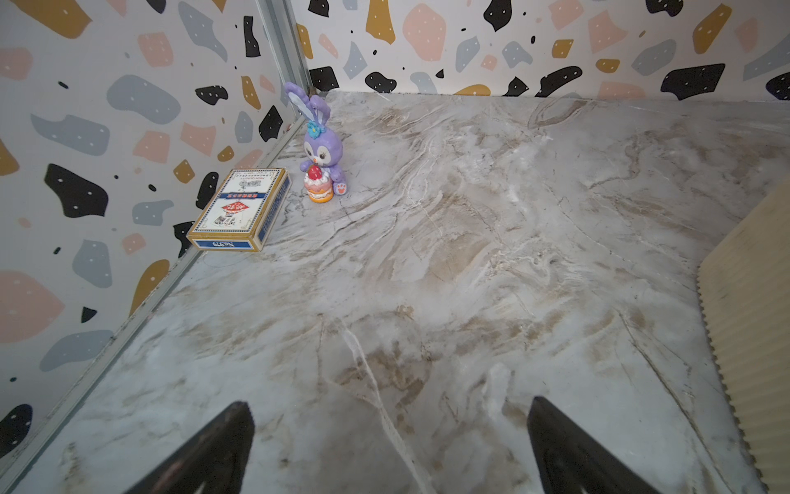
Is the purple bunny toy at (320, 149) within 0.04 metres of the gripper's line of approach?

no

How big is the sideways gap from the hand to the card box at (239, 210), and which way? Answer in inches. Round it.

5 inches to the left to line up with the card box at (239, 210).

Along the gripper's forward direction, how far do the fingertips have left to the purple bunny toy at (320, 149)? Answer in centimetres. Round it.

That'd be 20 centimetres.

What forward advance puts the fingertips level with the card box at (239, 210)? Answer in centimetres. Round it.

18 centimetres or so.

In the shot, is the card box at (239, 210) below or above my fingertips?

In the shot, the card box at (239, 210) is above the fingertips.

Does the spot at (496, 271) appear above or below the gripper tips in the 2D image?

The spot at (496, 271) appears above the gripper tips in the 2D image.

